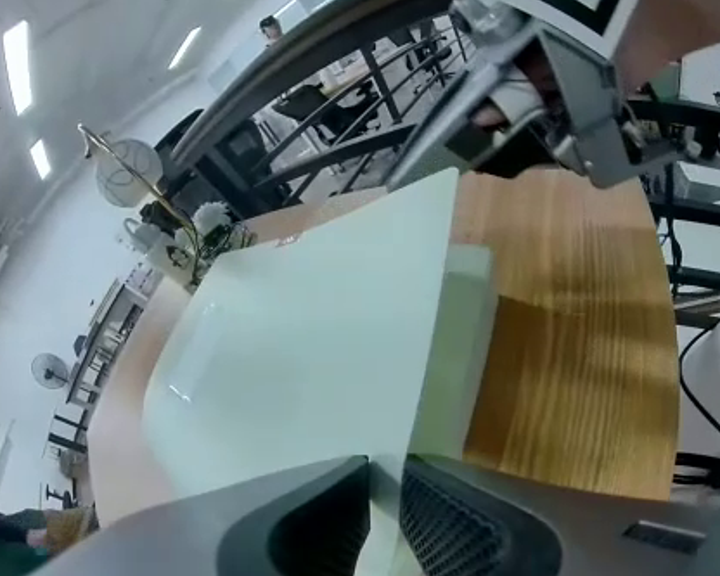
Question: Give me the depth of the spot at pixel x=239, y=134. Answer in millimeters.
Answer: 930mm

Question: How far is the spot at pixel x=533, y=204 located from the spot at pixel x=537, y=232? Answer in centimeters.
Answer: 4.4cm

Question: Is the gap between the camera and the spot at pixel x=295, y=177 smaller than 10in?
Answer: nope

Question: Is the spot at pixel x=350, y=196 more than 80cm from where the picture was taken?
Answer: nope

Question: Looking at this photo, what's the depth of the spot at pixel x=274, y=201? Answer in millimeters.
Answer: 806mm

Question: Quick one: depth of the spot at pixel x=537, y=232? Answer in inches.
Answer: 8.3in

